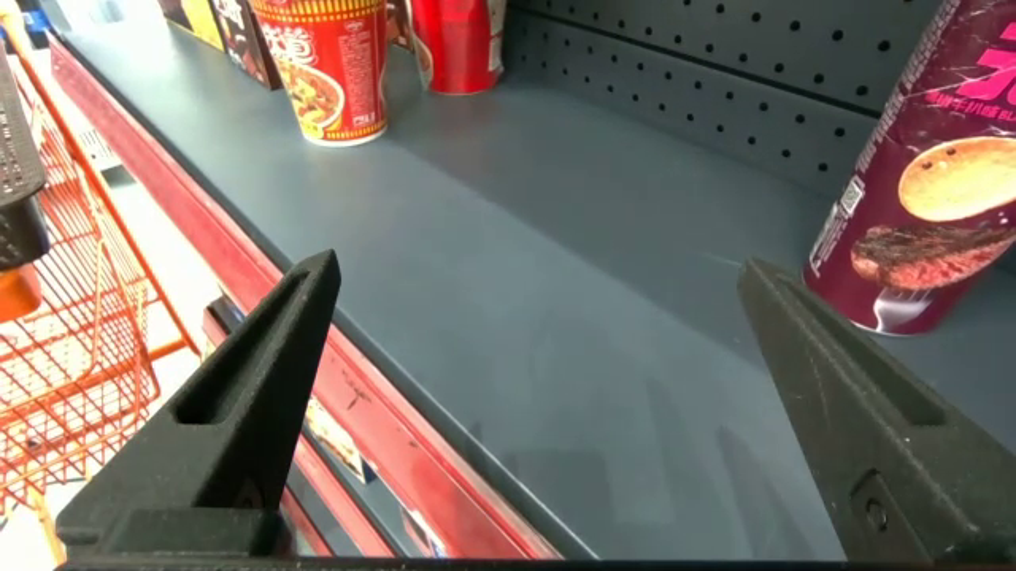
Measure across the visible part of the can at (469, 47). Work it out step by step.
Real size ≈ 7.6 cm
Edges: (415, 47), (500, 47)
Size in pixels = 500 − 415 = 85 px
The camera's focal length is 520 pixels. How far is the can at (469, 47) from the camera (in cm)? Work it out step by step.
Distance from the camera = focal length × real size / size in pixels = 520 × 7.6 / 85 = 46.5 cm
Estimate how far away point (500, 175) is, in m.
0.370
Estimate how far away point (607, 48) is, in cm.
42.5
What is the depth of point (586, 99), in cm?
46.3
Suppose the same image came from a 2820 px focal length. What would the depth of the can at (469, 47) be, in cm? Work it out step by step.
Distance from the camera = focal length × real size / size in pixels = 2820 × 7.6 / 85 = 252.1 cm
